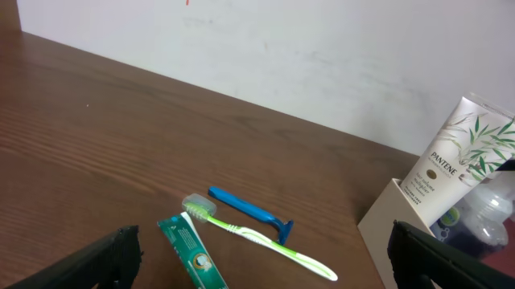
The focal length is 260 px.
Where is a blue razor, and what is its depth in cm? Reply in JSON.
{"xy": [219, 193], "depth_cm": 32.8}
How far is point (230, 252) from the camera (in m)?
0.28
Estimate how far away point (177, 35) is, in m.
0.56
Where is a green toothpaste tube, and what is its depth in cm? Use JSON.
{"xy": [178, 228], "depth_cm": 27.0}
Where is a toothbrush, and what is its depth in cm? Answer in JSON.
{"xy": [195, 209], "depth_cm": 29.5}
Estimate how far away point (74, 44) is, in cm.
58.4
